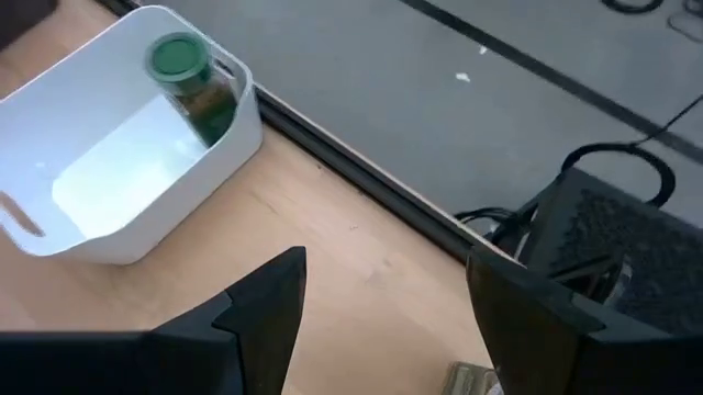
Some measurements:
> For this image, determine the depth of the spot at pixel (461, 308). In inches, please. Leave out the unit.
11.4
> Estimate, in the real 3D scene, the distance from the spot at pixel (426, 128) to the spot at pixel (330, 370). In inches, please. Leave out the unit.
45.9
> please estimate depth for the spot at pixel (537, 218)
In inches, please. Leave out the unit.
25.8
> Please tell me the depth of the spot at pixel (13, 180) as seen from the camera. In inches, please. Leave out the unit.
11.5
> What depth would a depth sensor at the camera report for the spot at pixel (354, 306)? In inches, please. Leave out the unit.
11.5
